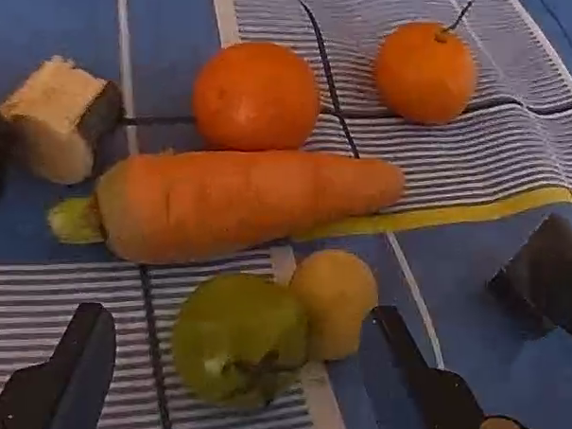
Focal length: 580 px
Suppose the green fruit at column 242, row 330 gets packed so it sits right over the tan round fruit at column 337, row 288. In the photo, does the green fruit at column 242, row 330 move right or left?
right
If the camera image is displayed rotated a half-turn, which side, left or right, would the tan round fruit at column 337, row 288 be on relative to the green fruit at column 242, row 330?
left
